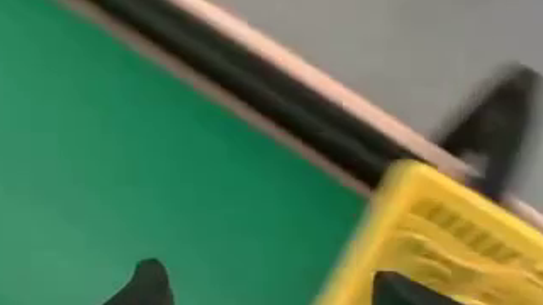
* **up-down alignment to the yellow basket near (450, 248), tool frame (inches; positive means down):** 2
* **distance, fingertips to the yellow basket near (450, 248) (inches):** 6
